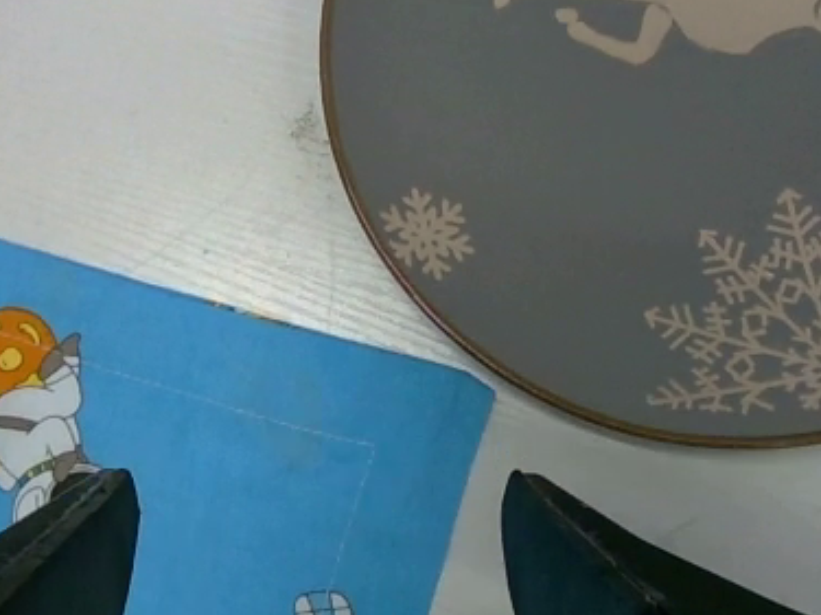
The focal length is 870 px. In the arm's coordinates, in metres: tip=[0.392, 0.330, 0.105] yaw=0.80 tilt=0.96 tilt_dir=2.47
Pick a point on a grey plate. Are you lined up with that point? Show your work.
Grey plate: pixel (684, 154)
Spot straight below the gripper: (371, 473)
Gap right in the image ≈ 0.086 m
Gap up in the image ≈ 0.085 m
Image right, in the arm's axes = (cos(yaw), sin(yaw)) = (cos(0.80), sin(0.80)) = (0.697, 0.717)
Image up, in the arm's axes = (-sin(yaw), cos(yaw)) = (-0.717, 0.697)
Move = gap right * image right + gap up * image up = 0.086 * (0.697, 0.717) + 0.085 * (-0.717, 0.697) = (-0.001, 0.121) m
Target = tip + move = (0.392, 0.330) + (-0.001, 0.121) = (0.391, 0.451) m
Length of the move = sqrt((-0.001)^2 + 0.121^2) = 0.121 m
Lined up (within 0.02 m)? 0.121 >= 0.02, so no
